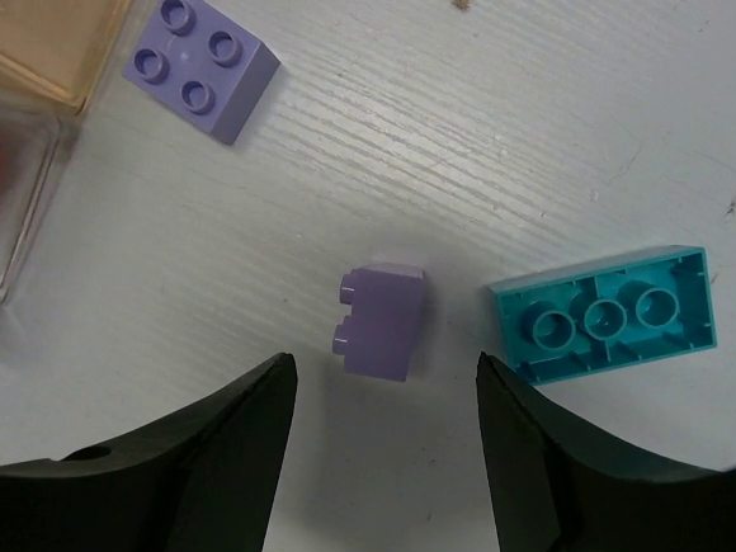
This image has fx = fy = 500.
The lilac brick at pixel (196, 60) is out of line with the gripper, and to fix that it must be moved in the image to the right.
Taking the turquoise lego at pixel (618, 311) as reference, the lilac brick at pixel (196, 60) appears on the left side in the photo.
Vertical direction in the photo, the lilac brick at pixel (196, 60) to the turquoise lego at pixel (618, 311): down.
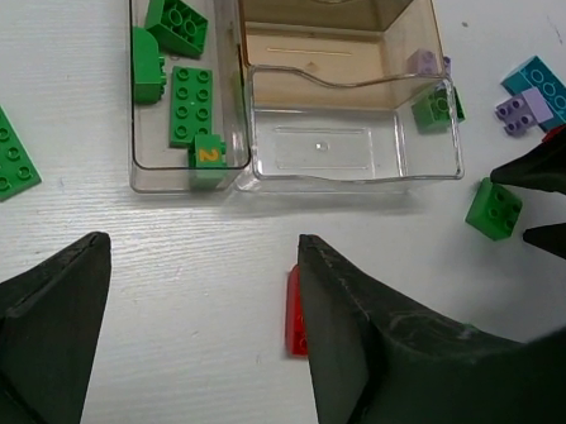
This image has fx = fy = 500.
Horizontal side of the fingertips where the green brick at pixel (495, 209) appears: right
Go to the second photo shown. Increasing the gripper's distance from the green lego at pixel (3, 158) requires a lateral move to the right.
